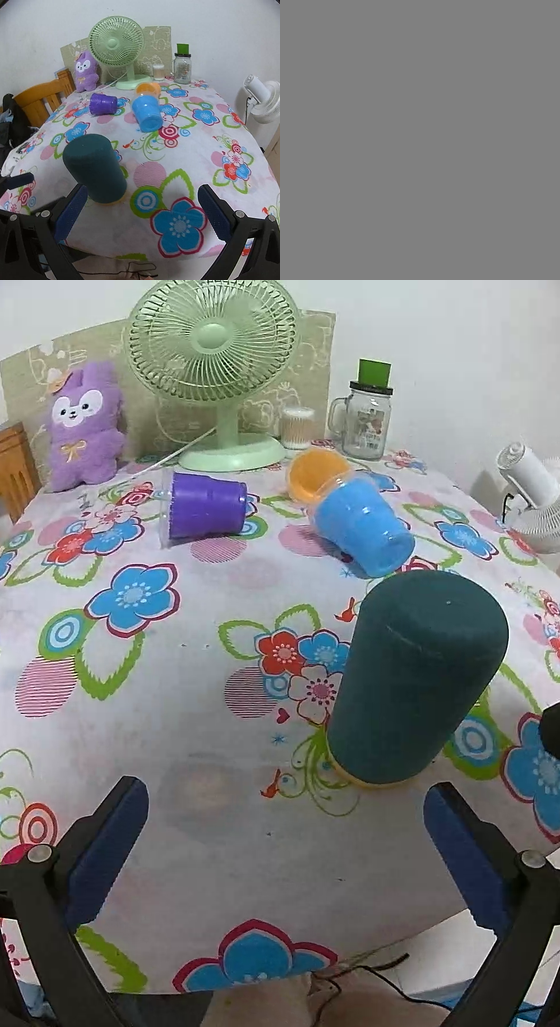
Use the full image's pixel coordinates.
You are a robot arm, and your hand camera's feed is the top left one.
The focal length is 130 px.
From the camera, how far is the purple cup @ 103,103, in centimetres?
Roughly 36.9 centimetres

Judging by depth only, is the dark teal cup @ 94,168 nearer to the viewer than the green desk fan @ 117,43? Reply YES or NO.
YES

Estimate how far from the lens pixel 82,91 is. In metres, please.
Roughly 0.626 metres

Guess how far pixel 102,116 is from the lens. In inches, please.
Roughly 15.7 inches

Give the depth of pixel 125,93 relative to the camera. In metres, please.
Roughly 0.516 metres

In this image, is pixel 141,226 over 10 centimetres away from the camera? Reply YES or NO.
YES

